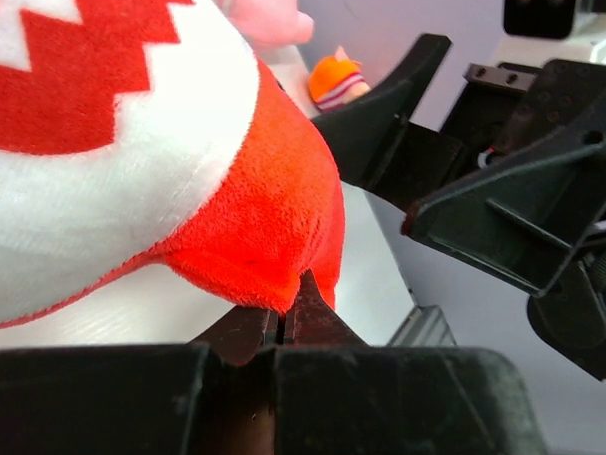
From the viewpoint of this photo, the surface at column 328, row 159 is 12 cm away.
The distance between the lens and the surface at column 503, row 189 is 14 cm.
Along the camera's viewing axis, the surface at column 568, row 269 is 23 cm out.
